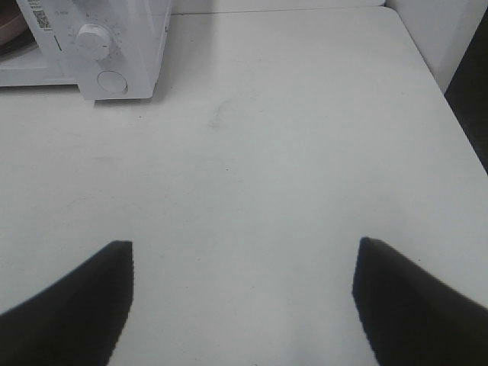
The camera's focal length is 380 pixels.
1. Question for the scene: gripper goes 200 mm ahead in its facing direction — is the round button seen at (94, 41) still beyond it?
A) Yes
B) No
A)
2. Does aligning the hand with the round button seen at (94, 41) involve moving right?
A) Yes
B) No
B)
